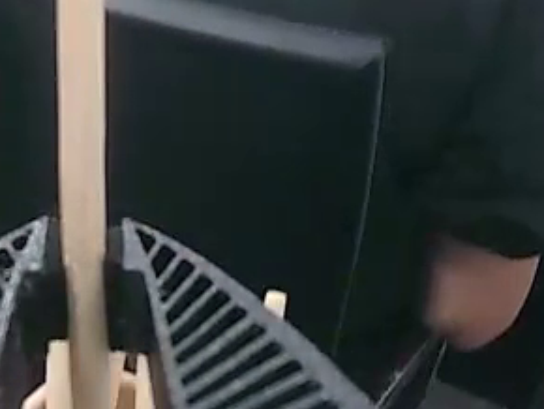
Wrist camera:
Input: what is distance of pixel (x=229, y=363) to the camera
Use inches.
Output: 4 inches.
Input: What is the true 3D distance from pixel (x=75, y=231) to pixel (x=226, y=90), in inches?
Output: 12 inches.
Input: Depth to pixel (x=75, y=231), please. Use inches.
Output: 5 inches.
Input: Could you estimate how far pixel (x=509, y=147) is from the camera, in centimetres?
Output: 53 centimetres.
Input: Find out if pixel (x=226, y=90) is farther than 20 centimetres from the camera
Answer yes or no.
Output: Yes.
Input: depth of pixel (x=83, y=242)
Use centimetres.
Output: 13 centimetres.
